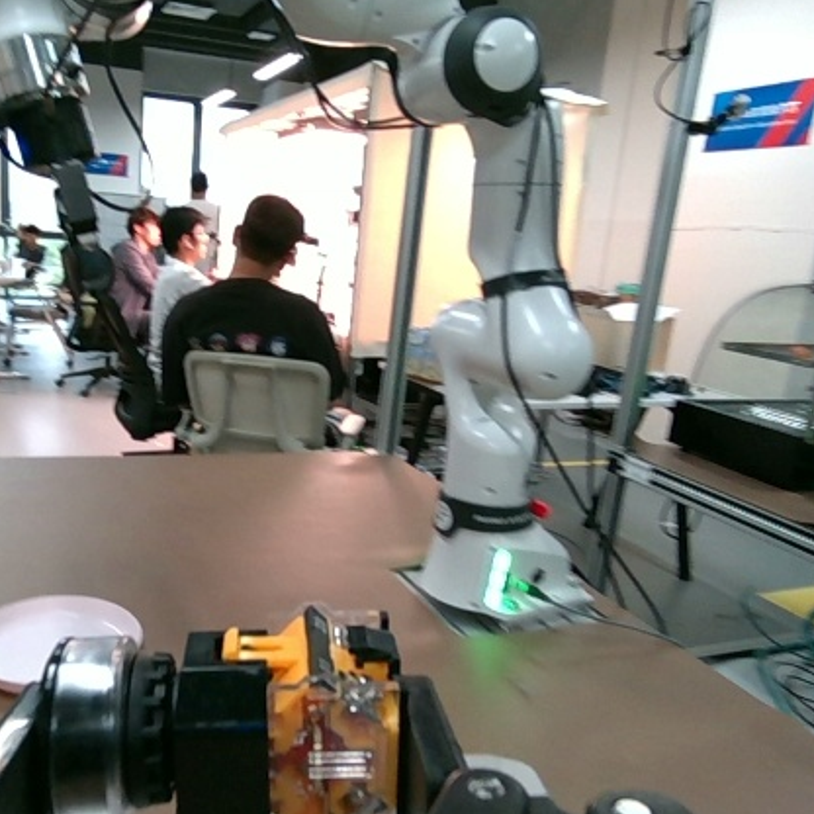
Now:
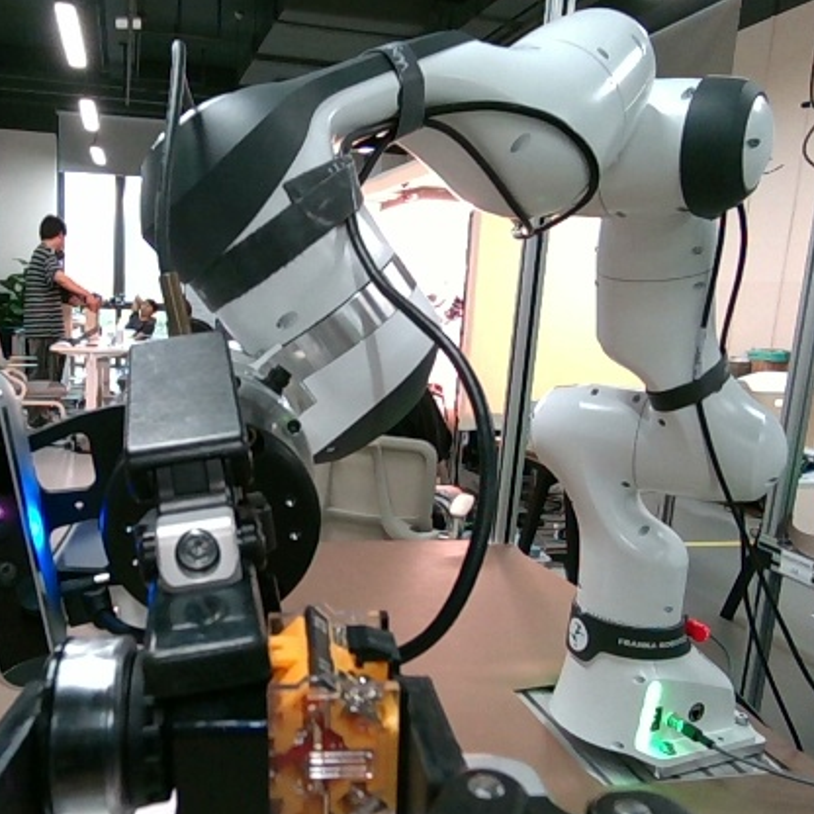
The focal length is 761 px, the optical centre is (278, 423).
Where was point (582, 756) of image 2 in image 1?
[444, 616]
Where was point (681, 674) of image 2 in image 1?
[526, 544]
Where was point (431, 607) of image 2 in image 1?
[320, 506]
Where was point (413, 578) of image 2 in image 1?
[305, 482]
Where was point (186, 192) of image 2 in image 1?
moved
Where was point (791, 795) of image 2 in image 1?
[606, 636]
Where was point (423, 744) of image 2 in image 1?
on the gripper
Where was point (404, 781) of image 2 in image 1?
on the gripper
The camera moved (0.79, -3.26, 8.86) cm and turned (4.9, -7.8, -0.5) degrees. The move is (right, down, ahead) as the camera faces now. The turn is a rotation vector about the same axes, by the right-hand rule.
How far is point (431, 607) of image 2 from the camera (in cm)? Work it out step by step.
In image 1: (320, 506)
Lens distortion: small
With the camera's turn undone = (320, 506) rotated by (-4.9, 7.8, 0.5) degrees = (426, 576)
Parallax in y = 576 − 607 = -31 px
Pixels from centre = 576 − 423 = 153 px
Depth = (focal length × move down − pixels from centre × move ahead) / parallax = (761 × (-3.26) − 153 × 8.86) / (-31) = (-2480.86 − 1355.58) / (-31) = -3836.44 / (-31) = 123.8 cm
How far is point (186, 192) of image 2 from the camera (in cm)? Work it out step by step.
In image 1: it moved, so can't triangulate
Estimated depth ≈ 35.7 cm
